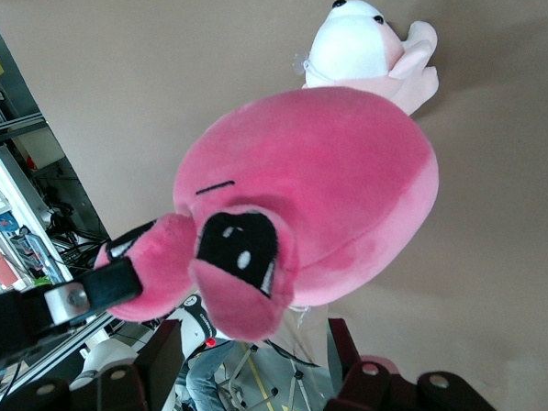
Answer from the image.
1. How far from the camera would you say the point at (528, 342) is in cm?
55.6
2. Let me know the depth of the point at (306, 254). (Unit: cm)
11.2
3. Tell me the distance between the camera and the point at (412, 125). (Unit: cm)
13.6
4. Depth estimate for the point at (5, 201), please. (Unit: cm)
233.3
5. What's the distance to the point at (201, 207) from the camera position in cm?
12.2
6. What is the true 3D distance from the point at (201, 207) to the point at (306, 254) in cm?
3.9
